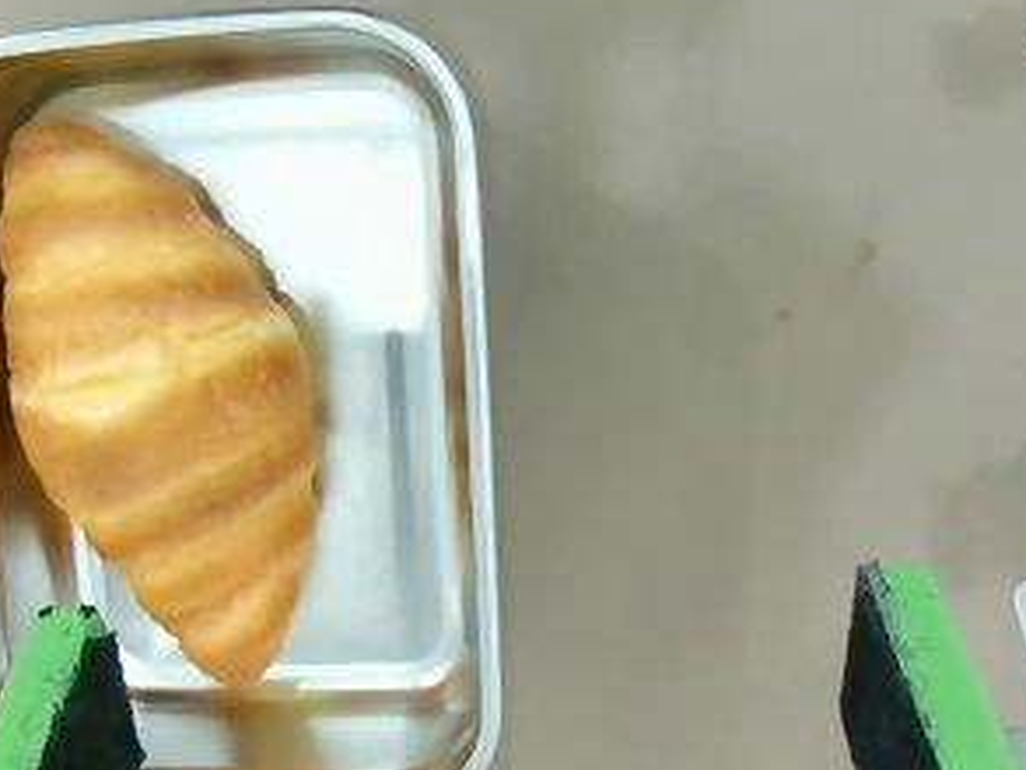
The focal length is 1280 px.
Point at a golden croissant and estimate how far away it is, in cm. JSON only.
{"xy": [162, 372], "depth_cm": 27.7}
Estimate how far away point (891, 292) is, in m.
0.31
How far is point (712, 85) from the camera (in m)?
0.30
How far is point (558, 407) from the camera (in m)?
0.32
